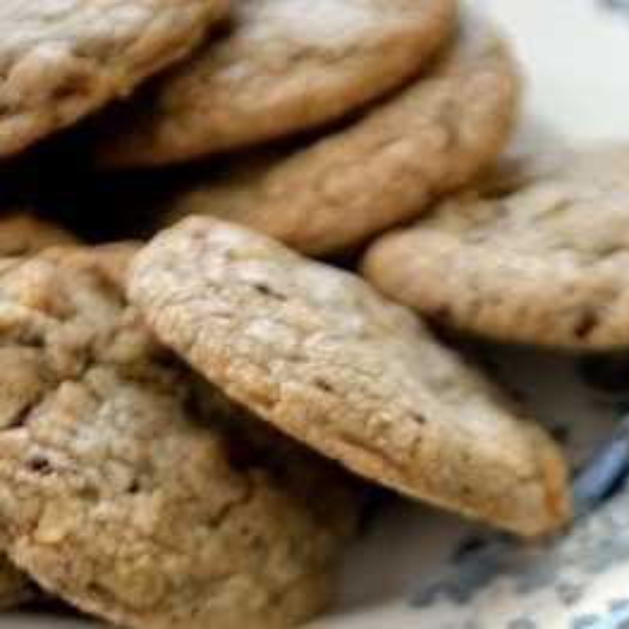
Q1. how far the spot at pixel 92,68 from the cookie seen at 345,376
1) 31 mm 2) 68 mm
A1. 2

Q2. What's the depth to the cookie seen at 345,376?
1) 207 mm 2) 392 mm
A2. 2

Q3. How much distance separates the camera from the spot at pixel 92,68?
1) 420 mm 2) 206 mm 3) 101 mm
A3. 1

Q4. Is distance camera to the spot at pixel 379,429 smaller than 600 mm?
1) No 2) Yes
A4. 2

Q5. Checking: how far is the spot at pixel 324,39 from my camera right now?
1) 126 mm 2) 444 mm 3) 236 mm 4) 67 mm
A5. 2

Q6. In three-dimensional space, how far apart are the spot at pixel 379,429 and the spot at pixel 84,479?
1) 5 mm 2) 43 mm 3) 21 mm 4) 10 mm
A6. 2

